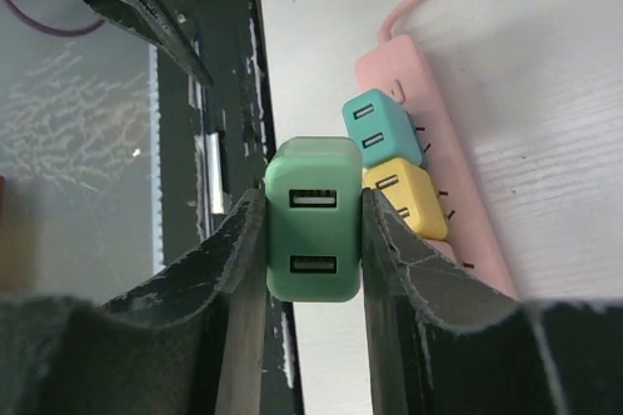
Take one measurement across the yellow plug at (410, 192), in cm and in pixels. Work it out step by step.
True span ~ 4.6 cm
Edges: (381, 165), (447, 226)
Span in the image = sqrt((447 - 381)**2 + (226 - 165)**2) = 90 px
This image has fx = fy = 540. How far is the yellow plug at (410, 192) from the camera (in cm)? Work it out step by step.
Depth = focal length * true span / span in the image = 540 * 4.6 / 90 = 27.6 cm
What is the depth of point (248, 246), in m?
0.101
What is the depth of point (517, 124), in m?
0.319
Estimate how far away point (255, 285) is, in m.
0.106
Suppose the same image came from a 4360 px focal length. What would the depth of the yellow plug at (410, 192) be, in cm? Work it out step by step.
Depth = focal length * true span / span in the image = 4360 * 4.6 / 90 = 222.8 cm
